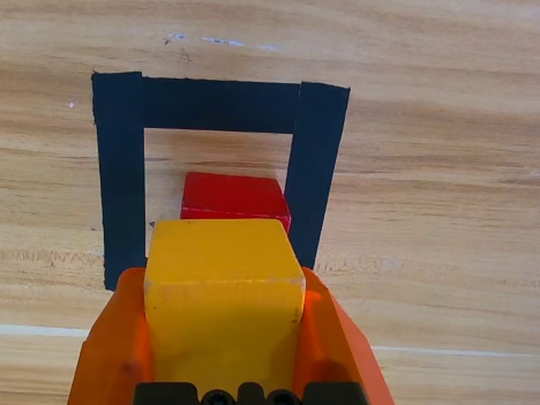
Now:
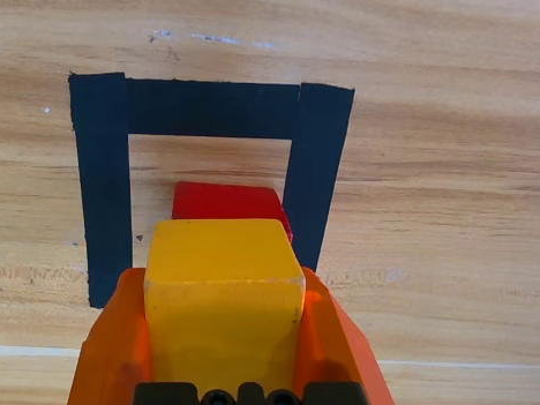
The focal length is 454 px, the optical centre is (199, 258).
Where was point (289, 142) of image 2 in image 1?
[290, 136]
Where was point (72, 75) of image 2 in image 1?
[94, 74]
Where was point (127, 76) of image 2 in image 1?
[144, 75]
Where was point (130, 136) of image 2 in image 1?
[146, 130]
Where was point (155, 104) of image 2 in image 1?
[168, 100]
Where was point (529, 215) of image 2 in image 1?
[515, 207]
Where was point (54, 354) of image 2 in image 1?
[71, 335]
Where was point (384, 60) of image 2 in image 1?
[377, 61]
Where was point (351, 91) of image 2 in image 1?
[347, 90]
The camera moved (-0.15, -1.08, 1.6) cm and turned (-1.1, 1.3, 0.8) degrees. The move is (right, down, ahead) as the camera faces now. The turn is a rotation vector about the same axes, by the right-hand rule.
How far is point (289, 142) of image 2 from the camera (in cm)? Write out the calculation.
In image 1: (290, 136)
Lens distortion: small
Without the rotation = (290, 136) rotated by (1.1, -1.3, -0.8) degrees = (278, 126)
Parallax in y = 126 - 142 = -16 px
Pixels from centre = 126 - 258 = -132 px
Depth = (focal length * move down - pixels from centre * move ahead) / parallax = (454 * (-1.08) - (-132) * 1.6) / (-16) = (-490.32 - (-211.2)) / (-16) = -279.12 / (-16) = 17.4 cm
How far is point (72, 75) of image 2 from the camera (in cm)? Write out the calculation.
In image 1: (94, 74)
Lens distortion: small
Without the rotation = (94, 74) rotated by (1.1, -1.3, -0.8) degrees = (80, 64)
Parallax in y = 64 - 75 = -11 px
Pixels from centre = 64 - 258 = -194 px
Depth = (focal length * move down - pixels from centre * move ahead) / parallax = (454 * (-1.08) - (-194) * 1.6) / (-11) = (-490.32 - (-310.4)) / (-11) = -179.92 / (-11) = 16.4 cm
